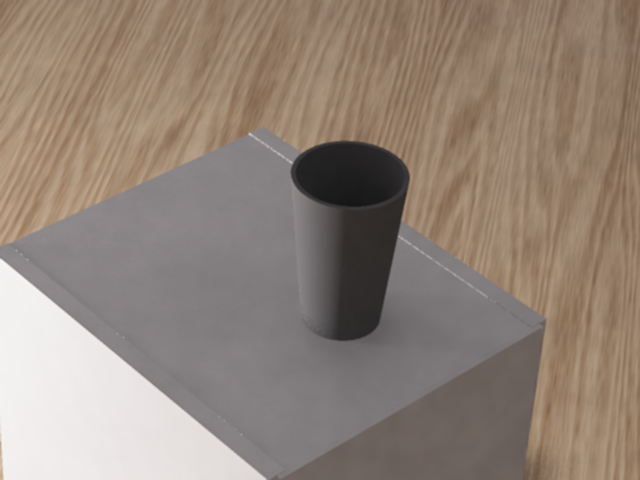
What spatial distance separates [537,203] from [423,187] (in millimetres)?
134

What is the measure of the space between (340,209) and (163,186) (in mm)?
231

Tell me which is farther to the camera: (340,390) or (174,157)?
(174,157)

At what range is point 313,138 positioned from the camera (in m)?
2.499

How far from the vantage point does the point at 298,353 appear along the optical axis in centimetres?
129.0

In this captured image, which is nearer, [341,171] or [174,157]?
[341,171]

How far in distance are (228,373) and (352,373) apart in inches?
3.00

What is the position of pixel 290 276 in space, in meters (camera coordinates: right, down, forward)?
(-0.019, 0.024, 1.352)

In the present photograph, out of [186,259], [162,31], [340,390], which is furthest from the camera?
[162,31]

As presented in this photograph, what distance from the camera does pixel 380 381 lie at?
50.12 inches

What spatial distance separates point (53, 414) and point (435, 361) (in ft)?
0.878

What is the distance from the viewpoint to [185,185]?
1427 mm

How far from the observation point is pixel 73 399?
1348 millimetres

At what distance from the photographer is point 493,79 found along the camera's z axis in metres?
2.623

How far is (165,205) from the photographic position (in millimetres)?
1408

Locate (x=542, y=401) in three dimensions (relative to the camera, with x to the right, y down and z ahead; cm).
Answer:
(22.9, 16.6, 213.6)

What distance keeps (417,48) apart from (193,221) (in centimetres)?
131.8

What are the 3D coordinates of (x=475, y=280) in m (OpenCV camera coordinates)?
(0.102, 0.026, 1.357)

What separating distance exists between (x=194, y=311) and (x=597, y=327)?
994 mm

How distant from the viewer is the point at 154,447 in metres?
1.288

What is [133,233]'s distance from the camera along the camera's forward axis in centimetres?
138.1

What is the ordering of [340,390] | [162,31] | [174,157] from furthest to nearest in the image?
[162,31], [174,157], [340,390]

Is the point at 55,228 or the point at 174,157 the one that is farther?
the point at 174,157
